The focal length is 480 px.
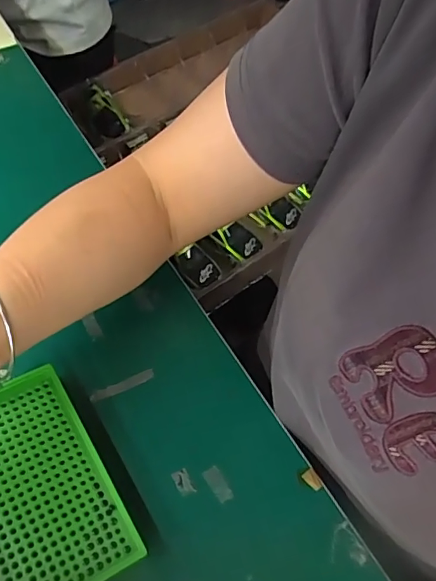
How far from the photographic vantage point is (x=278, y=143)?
0.274 metres

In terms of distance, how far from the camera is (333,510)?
30.4 centimetres

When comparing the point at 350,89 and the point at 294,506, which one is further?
the point at 294,506

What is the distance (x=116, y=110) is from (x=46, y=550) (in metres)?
0.682

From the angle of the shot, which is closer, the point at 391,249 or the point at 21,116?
the point at 391,249

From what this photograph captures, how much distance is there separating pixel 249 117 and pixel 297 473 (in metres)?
0.219

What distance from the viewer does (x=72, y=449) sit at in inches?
11.45

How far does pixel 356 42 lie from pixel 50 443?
272 mm

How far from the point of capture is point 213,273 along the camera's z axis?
65.8 centimetres

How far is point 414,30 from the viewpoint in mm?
223

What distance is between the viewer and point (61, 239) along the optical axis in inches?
11.02

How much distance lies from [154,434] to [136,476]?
32mm

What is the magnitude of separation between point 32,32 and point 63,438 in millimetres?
721

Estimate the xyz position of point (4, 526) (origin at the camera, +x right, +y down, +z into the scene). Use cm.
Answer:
(-12.7, 14.1, 25.7)

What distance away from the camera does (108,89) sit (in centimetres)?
85.8

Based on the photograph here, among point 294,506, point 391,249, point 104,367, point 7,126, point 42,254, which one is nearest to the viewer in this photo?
point 391,249

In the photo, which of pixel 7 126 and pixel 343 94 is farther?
pixel 7 126

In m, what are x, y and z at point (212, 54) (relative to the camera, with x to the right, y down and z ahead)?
(-0.019, -0.435, 0.975)

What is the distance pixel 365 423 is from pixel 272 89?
0.175 meters

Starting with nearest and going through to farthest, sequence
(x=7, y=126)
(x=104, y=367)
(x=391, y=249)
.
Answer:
1. (x=391, y=249)
2. (x=104, y=367)
3. (x=7, y=126)

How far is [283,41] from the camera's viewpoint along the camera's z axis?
0.864 ft

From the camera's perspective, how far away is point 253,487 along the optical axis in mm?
304

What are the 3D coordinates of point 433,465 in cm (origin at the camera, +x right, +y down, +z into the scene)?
(9.4, 7.9, 21.6)
